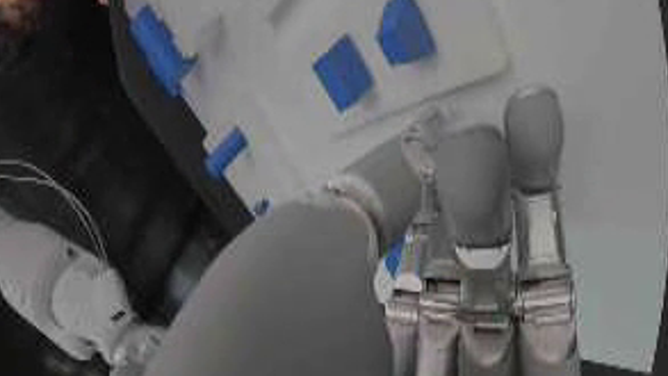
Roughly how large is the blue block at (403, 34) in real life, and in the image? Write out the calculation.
True span: about 2.0 cm
Endpoints: (389, 0), (415, 61)
Span in the image = sqrt((415 - 389)^2 + (61 - 0)^2) = 66 px
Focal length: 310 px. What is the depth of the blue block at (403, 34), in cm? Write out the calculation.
Distance = focal length * true span / span in the image = 310 * 2.0 / 66 = 9.4 cm
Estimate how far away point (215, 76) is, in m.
0.235
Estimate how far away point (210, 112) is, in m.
0.291
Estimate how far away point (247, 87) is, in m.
0.214
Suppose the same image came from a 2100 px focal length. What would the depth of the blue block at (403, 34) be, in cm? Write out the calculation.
Distance = focal length * true span / span in the image = 2100 * 2.0 / 66 = 63.6 cm
